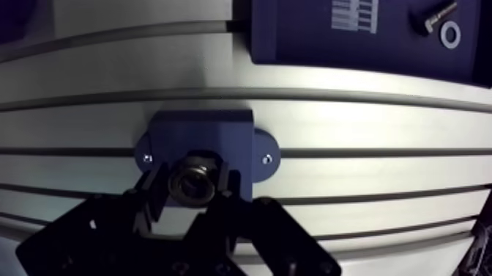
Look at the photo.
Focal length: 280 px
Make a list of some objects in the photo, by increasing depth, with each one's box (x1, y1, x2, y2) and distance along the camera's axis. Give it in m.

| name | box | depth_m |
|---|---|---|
| metal bolt | [425, 1, 458, 34] | 0.158 |
| metal washer | [440, 21, 461, 49] | 0.166 |
| blue mounting block | [135, 110, 280, 200] | 0.196 |
| metal bolt | [262, 154, 273, 164] | 0.223 |

